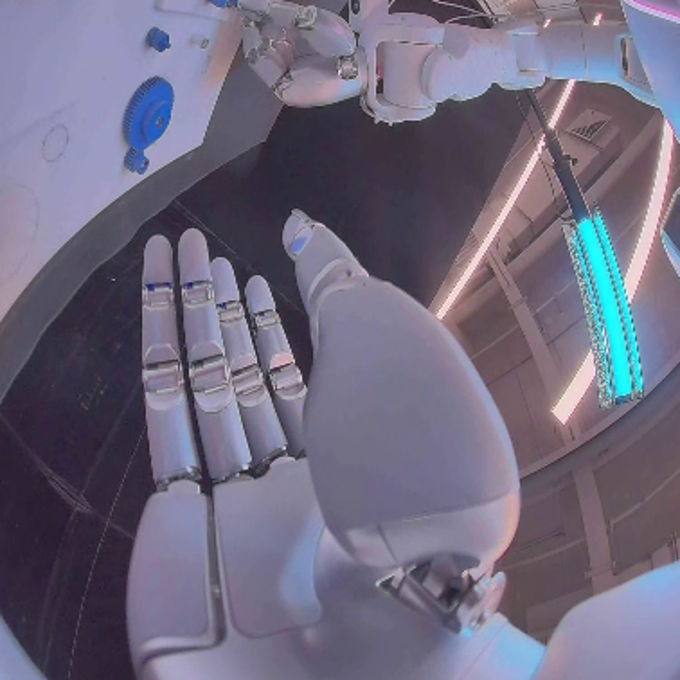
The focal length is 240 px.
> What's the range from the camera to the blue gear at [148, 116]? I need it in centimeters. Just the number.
13.9
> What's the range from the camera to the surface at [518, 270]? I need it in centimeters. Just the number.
214.5
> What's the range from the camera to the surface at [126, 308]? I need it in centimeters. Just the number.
64.1
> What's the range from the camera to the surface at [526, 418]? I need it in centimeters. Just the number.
180.3
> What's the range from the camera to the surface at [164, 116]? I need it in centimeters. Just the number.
15.7
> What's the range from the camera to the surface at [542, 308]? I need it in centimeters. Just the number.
188.6
